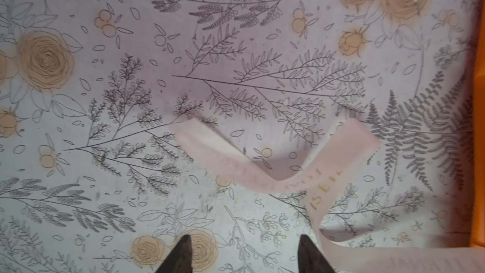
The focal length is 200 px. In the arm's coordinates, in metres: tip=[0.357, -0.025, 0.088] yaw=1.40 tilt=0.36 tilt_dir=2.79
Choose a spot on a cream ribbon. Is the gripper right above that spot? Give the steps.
Cream ribbon: at (447, 266)
Going straight down, the gripper lands at: (237, 182)
Offset right in the image ~ 0.164 m
Offset up in the image ~ -0.056 m
Image right, in the arm's axes = (cos(yaw), sin(yaw)) = (cos(1.40), sin(1.40)) = (0.170, 0.985)
Image up, in the arm's axes = (-sin(yaw), cos(yaw)) = (-0.985, 0.170)
Move = offset right * image right + offset up * image up = 0.164 * (0.170, 0.985) + (-0.056) * (-0.985, 0.170) = (0.083, 0.152) m
New position = tip + move = (0.357, -0.025) + (0.083, 0.152) = (0.440, 0.127) m
Distance to move = sqrt(0.083**2 + 0.152**2) = 0.173 m
Lined up (within 0.02 m)? 0.173 >= 0.02, so no
